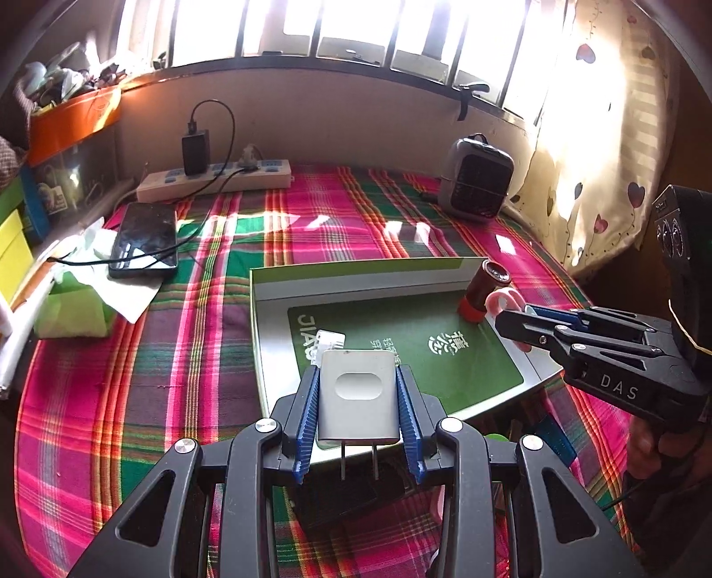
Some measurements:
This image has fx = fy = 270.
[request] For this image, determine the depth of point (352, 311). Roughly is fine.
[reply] 23 centimetres
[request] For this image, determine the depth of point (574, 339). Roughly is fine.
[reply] 11 centimetres
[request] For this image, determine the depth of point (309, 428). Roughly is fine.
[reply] 8 centimetres
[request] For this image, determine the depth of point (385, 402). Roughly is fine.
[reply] 10 centimetres
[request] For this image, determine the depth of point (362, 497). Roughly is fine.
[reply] 12 centimetres
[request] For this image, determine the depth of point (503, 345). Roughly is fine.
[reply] 24 centimetres
